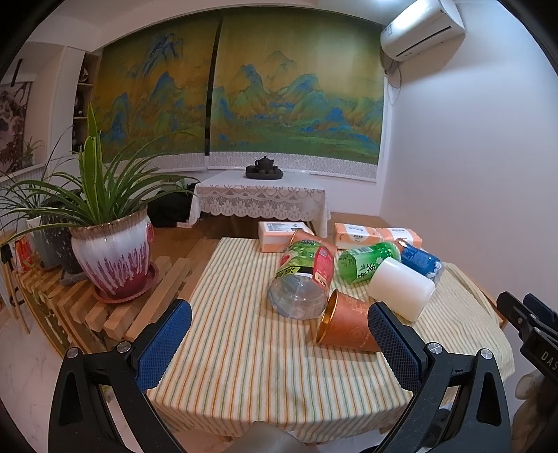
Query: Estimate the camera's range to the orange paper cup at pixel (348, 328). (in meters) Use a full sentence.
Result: The camera sees the orange paper cup at pixel (348, 328) at a depth of 0.212 meters.
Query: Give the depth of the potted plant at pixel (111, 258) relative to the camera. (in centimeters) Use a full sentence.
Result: Seen from the camera, the potted plant at pixel (111, 258) lies at a depth of 24.4 centimeters.
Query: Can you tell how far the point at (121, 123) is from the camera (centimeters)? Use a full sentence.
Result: In camera coordinates, the point at (121, 123) has a depth of 146.6 centimeters.
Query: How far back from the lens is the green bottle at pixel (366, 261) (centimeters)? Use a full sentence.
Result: The green bottle at pixel (366, 261) appears at a camera distance of 35.8 centimeters.
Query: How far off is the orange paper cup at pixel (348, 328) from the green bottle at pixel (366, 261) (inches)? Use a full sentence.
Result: The distance from the green bottle at pixel (366, 261) to the orange paper cup at pixel (348, 328) is 6.9 inches.
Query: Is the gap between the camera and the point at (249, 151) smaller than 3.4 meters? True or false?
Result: true
